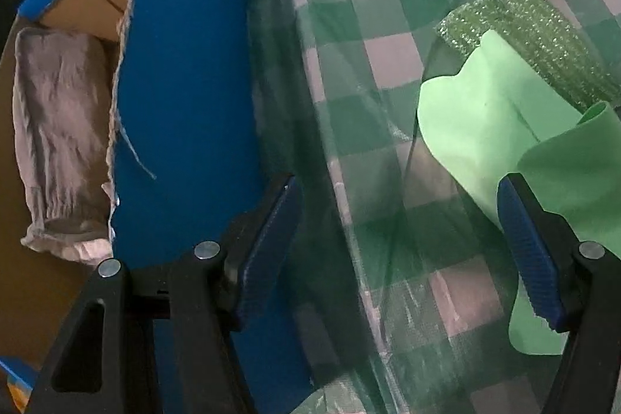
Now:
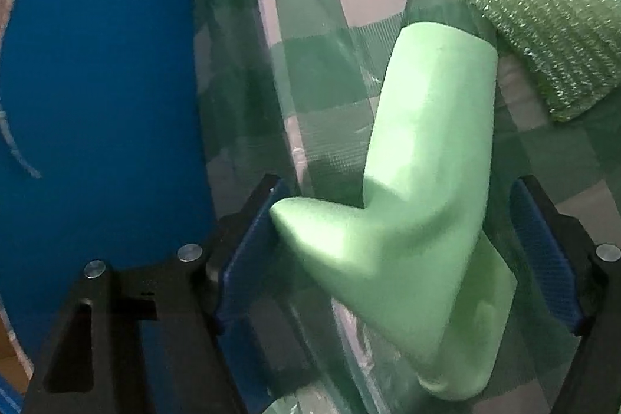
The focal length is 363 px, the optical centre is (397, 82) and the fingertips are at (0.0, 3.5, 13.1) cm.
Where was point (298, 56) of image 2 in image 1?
[338, 111]
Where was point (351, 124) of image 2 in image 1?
[381, 165]
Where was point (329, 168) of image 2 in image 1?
[364, 199]
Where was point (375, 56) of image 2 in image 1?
[399, 113]
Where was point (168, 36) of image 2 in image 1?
[230, 90]
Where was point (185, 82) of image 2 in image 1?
[245, 127]
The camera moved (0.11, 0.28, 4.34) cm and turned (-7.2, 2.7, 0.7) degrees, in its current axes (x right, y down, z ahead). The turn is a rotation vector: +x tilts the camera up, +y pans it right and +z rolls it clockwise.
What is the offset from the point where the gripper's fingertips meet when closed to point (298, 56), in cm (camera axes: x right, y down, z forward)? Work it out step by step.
Match in image 1: (338, 111)
Lens distortion: too large to triangulate
Depth by eye ~ 14.8 cm
Right of the camera = (x - centre x) * depth / focal length = (298 - 397) * 14.8 / 363 = -4.0 cm
Down from the camera = (y - centre y) * depth / focal length = (56 - 82) * 14.8 / 363 = -1.1 cm
Offset = (right, down, depth) - fingertips = (-4.0, -1.1, 14.8) - (0.0, 3.5, 13.1) = (-4.0, -4.6, 1.7) cm
If I closed now, would that point be between the fingertips? no
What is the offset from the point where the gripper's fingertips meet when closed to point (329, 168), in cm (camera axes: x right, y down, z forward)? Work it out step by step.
Match in image 1: (364, 199)
Lens distortion: small
Corrected for the turn = (364, 199) rotated by (7.2, -2.7, -0.7) degrees = (349, 151)
Shift in x = 349 - 329 = 20 px
Pixels from centre = 349 - 397 = -48 px
Depth = (focal length * move right - pixels from centre * move ahead) / shift = (363 * 0.11 - (-48) * 4.34) / 20 = (39.93 - (-208.32)) / 20 = 248.25 / 20 = 12.4 cm
Right of the camera = (x - centre x) * depth / focal length = (329 - 397) * 12.4 / 363 = -2.3 cm
Down from the camera = (y - centre y) * depth / focal length = (168 - 82) * 12.4 / 363 = 2.9 cm
Offset = (right, down, depth) - fingertips = (-2.3, 2.9, 12.4) - (0.0, 3.5, 13.1) = (-2.3, -0.6, -0.7) cm
If I closed now, would that point be between the fingertips? maybe
